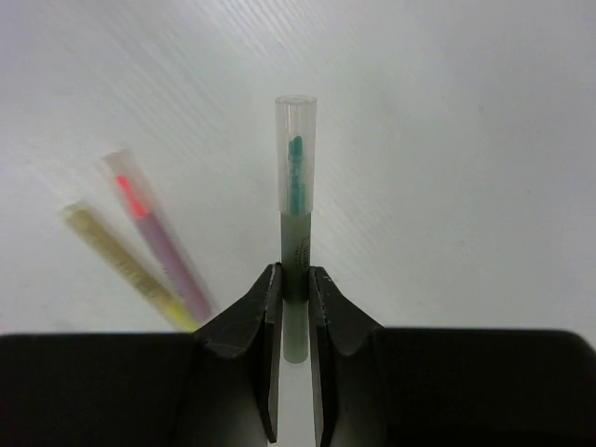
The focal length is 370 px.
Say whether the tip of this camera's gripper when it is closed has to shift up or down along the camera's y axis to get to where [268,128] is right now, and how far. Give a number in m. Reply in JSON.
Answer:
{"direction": "up", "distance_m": 0.074}

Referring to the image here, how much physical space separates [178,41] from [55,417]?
20.3 cm

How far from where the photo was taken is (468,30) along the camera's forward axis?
0.211 m

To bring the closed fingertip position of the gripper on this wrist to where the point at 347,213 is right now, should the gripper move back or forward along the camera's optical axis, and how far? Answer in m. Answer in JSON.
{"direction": "forward", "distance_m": 0.082}

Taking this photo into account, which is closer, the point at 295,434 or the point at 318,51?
the point at 318,51

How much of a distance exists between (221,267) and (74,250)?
0.086m

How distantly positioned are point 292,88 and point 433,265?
0.148 meters

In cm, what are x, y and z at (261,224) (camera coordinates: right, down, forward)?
(-2.1, 0.2, 22.6)

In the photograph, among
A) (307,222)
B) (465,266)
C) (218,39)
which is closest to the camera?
(307,222)

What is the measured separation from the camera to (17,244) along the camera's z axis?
0.690ft

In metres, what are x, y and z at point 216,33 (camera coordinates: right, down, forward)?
(-0.042, -0.101, 0.195)

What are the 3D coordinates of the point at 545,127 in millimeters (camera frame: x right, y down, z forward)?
(161, -61, 233)

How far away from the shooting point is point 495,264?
255mm

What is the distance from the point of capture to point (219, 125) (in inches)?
8.17

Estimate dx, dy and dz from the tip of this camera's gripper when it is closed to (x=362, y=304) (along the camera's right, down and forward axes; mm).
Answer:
(46, 35, 101)

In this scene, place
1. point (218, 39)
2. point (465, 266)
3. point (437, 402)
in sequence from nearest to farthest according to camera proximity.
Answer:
point (437, 402), point (218, 39), point (465, 266)

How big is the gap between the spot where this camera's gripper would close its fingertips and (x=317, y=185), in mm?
87

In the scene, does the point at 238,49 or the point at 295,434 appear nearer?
the point at 238,49

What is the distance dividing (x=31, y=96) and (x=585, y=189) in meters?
0.346

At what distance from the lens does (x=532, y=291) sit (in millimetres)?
265

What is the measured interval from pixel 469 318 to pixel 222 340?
9.50 inches

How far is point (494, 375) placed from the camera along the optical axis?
3.1 cm

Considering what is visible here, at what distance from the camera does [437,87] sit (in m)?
0.217

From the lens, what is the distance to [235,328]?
0.272 feet

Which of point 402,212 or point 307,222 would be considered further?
point 402,212

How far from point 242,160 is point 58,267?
12.8cm

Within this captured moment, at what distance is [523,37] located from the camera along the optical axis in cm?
21.6
